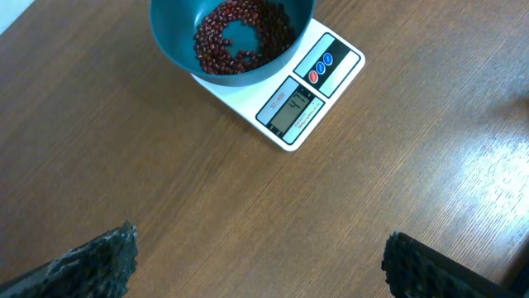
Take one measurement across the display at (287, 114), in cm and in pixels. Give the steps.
Real size ≈ 5.0 cm
Endpoints: (277, 127), (303, 95)
Size in pixels = √((303 − 277)² + (127 − 95)²) = 41 px
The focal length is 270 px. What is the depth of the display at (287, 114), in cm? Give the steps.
Distance = focal length × real size / size in pixels = 270 × 5.0 / 41 = 32.9 cm
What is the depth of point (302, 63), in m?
0.328
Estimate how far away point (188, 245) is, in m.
0.320
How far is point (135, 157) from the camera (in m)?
0.352
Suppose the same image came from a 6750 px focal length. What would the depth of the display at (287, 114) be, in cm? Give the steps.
Distance = focal length × real size / size in pixels = 6750 × 5.0 / 41 = 823.2 cm
